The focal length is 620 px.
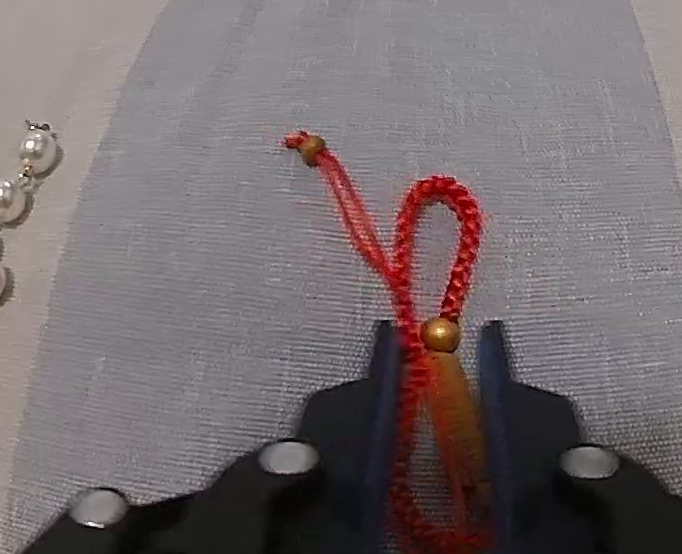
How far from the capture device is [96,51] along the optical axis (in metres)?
0.171

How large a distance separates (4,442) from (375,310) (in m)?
0.091

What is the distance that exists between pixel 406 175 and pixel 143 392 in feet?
0.251

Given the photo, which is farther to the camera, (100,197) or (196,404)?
(100,197)

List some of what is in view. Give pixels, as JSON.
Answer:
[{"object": "pearl string", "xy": [4, 195]}, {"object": "red braided cord bracelet", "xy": [465, 231]}]

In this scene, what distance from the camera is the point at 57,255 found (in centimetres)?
14.1

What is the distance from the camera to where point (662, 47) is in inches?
5.96

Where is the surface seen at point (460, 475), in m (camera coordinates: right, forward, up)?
(0.021, 0.110, -0.037)

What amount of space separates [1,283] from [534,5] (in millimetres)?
166

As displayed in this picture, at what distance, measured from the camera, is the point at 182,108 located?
15.6 cm

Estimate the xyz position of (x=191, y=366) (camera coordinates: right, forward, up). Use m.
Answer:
(-0.032, 0.127, -0.019)

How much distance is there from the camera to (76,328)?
0.133 m

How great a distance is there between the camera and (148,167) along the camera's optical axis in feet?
0.489

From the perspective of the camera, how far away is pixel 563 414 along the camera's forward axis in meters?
0.090

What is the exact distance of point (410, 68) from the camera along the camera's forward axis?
15.5 cm

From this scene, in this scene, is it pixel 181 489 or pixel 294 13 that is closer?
pixel 181 489

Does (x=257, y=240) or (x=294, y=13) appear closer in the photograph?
(x=257, y=240)

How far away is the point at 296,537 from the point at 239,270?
0.072 metres
